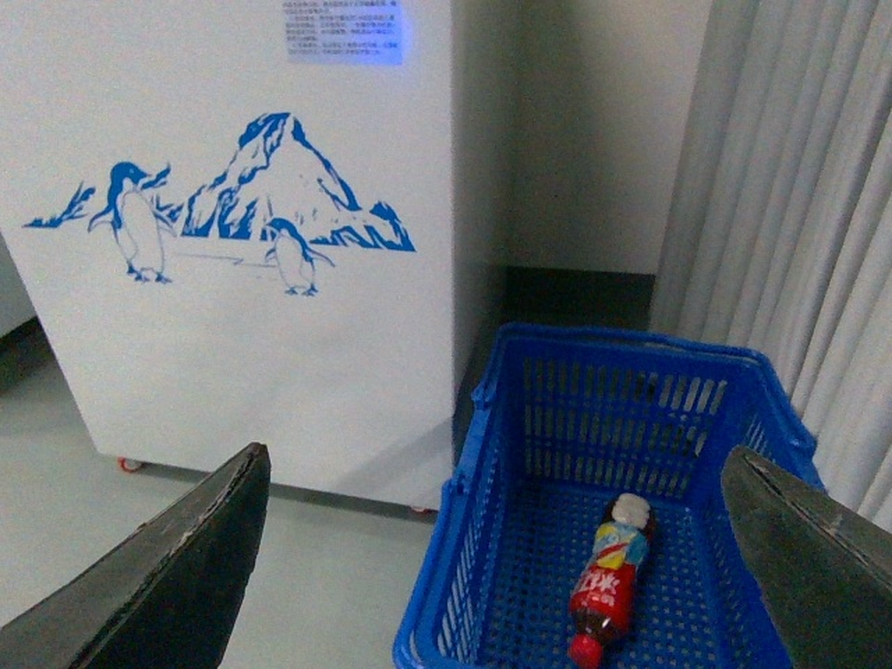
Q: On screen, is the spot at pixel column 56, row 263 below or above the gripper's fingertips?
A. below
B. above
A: B. above
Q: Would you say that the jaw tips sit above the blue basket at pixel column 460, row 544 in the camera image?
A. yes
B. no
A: A. yes
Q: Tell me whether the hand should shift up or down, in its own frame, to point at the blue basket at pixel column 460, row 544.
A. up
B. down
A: B. down
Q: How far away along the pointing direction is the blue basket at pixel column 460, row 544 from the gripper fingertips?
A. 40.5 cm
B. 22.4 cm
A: B. 22.4 cm
